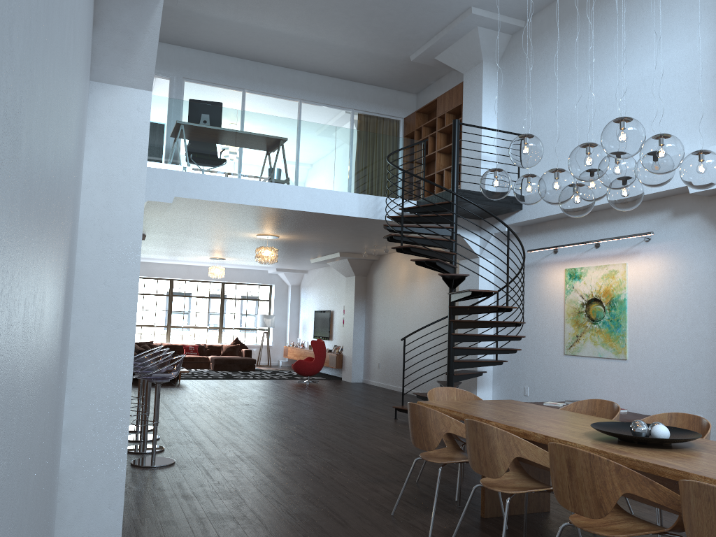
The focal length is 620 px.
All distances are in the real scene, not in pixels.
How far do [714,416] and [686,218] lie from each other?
7.15 ft

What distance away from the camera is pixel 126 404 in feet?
10.1

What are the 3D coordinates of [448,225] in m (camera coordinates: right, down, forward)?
(1.46, -0.69, 10.00)

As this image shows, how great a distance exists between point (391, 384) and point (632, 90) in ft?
25.8

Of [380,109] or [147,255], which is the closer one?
[380,109]

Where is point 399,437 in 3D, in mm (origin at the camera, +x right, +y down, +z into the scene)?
(515, 2091, 7677)

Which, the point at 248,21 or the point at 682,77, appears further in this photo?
the point at 248,21

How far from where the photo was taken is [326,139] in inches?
367

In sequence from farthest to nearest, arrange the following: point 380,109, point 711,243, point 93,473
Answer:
1. point 380,109
2. point 711,243
3. point 93,473

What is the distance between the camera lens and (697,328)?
22.3 feet

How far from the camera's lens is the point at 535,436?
3.78m

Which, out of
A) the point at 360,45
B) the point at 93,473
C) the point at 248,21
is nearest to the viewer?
the point at 93,473

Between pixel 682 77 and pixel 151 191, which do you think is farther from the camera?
pixel 151 191

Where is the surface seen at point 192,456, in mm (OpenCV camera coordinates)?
(-1644, 1873, 6163)

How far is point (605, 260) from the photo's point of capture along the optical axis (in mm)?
8073

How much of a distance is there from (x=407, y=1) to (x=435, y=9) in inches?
19.6

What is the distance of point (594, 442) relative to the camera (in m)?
3.53

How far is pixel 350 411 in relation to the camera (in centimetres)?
981

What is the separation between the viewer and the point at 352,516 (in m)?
4.44

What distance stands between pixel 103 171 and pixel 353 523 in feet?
9.26

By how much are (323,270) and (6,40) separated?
17.4 metres

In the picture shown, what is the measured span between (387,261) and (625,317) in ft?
22.7

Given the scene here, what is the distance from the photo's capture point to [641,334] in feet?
24.5
